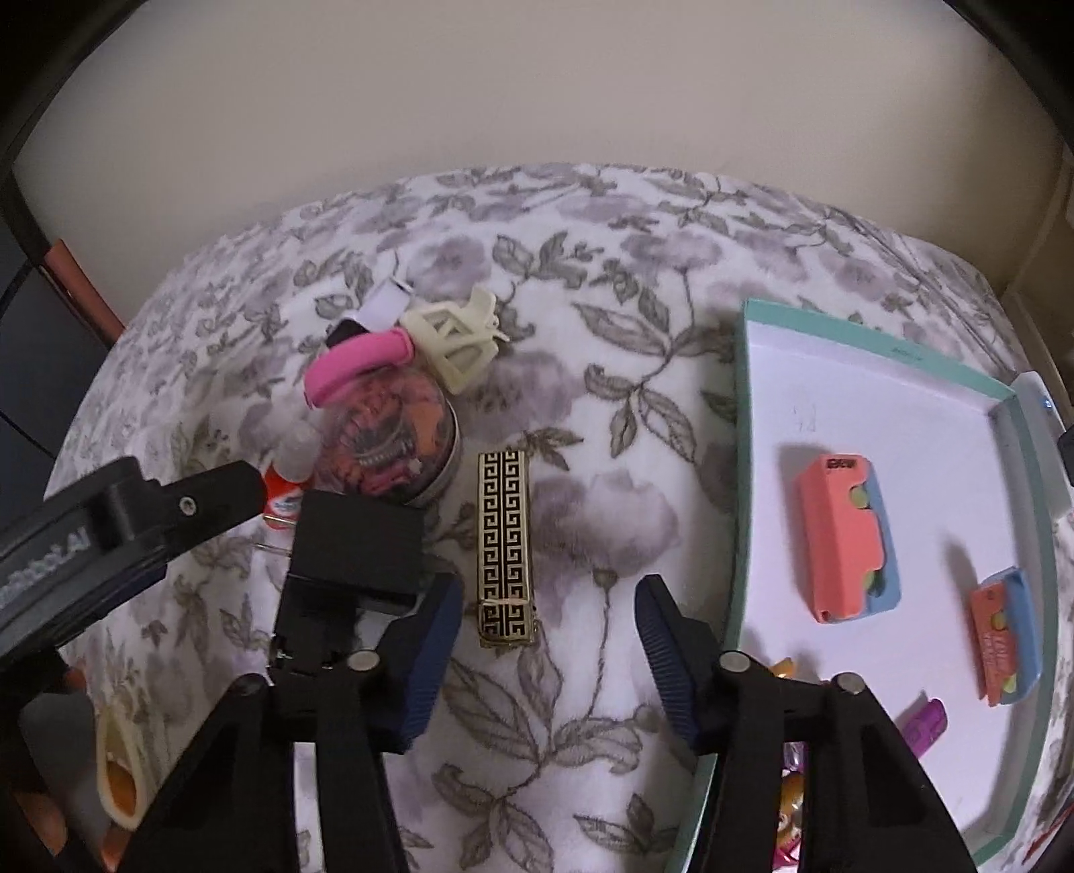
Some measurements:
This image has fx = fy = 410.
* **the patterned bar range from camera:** 14.7 cm
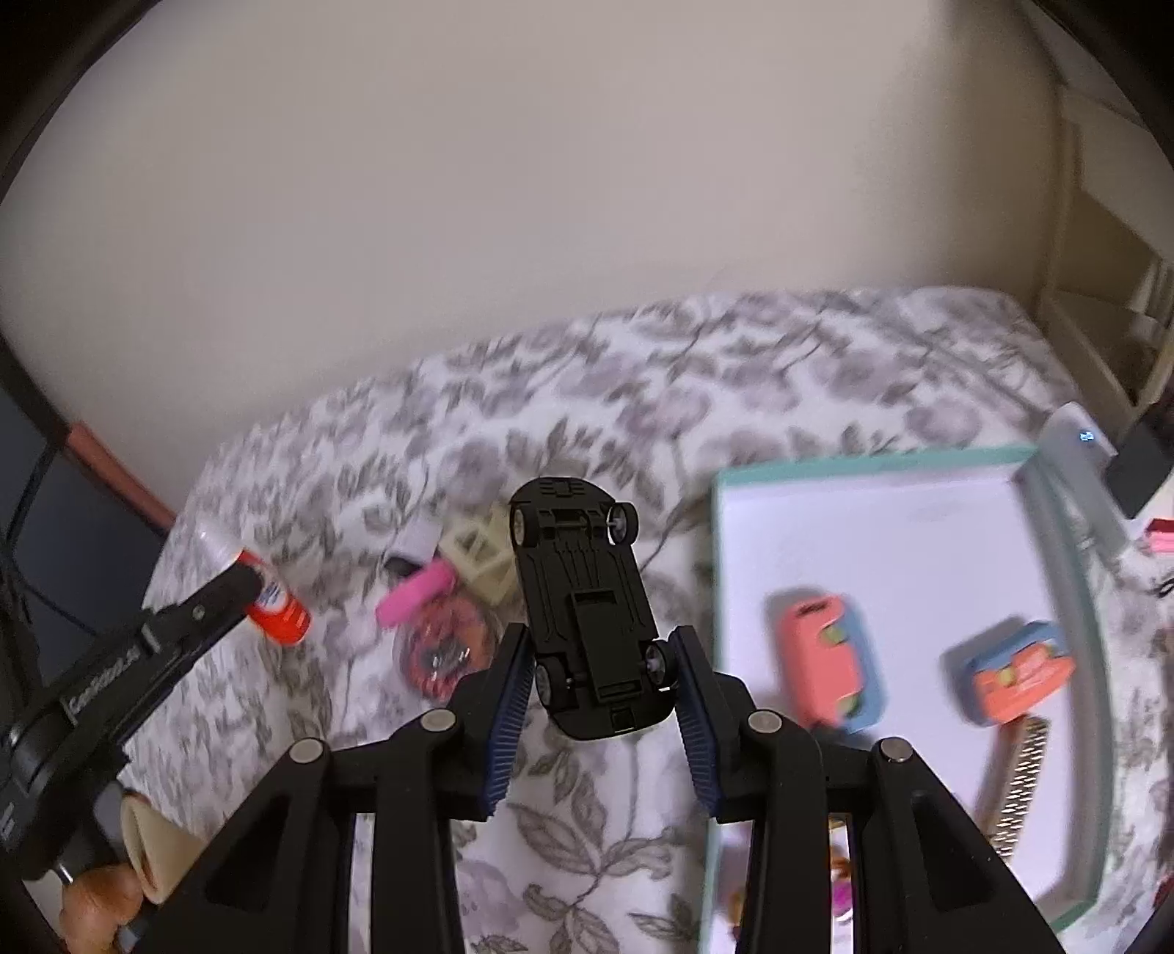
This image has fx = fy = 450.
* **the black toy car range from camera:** 10.2 cm
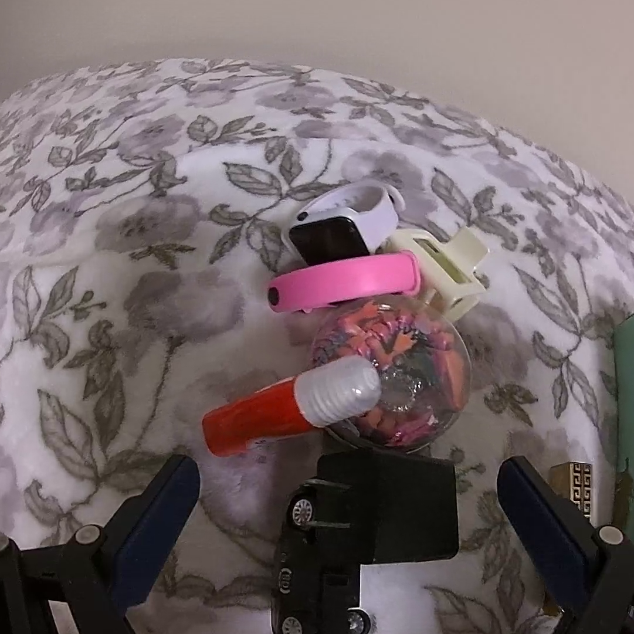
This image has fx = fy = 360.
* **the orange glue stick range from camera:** 10.7 cm
